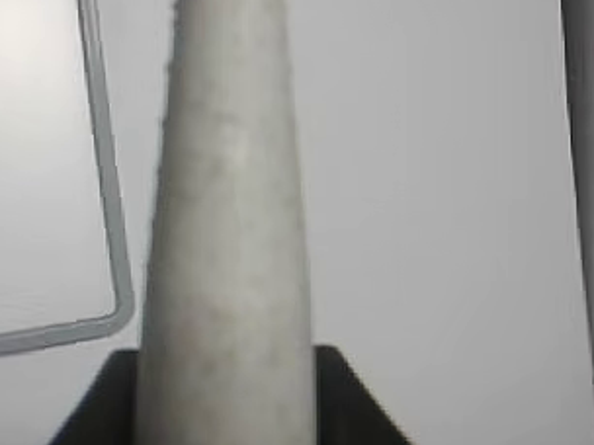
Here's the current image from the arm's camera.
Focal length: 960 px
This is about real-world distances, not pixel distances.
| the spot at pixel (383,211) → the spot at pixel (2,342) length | 18 centimeters. |
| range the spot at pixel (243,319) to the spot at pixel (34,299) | 31 centimeters. |
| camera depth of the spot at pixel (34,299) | 38 centimeters. |
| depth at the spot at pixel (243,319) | 9 centimeters. |
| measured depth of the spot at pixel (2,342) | 38 centimeters. |
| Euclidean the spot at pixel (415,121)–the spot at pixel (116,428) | 37 centimeters. |
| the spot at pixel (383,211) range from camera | 44 centimeters. |
